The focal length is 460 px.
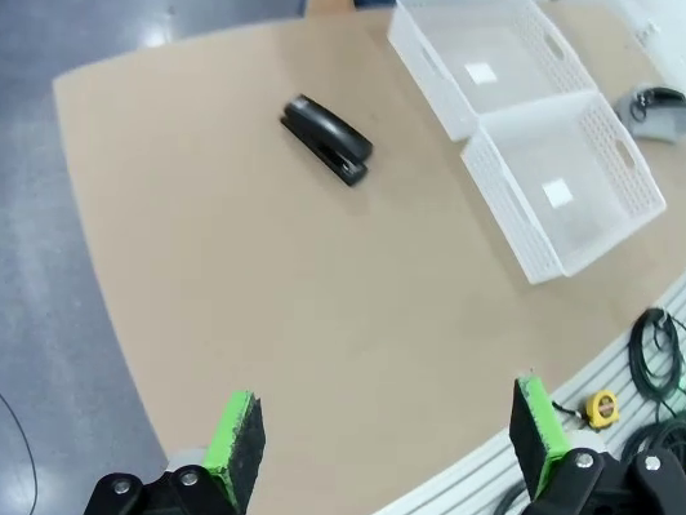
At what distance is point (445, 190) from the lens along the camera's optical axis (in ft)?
1.879

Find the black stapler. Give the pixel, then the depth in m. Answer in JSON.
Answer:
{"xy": [326, 141], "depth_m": 0.506}

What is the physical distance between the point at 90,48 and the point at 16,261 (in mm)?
881

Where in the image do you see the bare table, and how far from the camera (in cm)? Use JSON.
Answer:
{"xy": [267, 302], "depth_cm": 46.9}

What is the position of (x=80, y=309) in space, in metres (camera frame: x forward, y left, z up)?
(1.248, 0.794, -0.153)

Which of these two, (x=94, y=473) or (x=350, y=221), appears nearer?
(x=350, y=221)

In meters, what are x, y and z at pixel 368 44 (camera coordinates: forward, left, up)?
(0.622, -0.034, 0.307)

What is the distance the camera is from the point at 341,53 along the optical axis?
0.602 metres

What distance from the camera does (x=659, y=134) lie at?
0.741 m

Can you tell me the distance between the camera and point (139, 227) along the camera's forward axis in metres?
0.457

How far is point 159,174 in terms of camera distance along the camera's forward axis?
0.480 metres

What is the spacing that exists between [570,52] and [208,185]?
1.923 ft

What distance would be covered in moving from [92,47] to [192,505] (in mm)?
1940

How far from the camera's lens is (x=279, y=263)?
486 mm

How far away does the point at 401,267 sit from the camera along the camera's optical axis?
0.522 metres

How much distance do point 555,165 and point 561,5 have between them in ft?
1.581

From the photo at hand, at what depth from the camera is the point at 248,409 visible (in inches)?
5.17

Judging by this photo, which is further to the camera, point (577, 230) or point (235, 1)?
point (235, 1)

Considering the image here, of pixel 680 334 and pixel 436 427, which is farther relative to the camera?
pixel 680 334
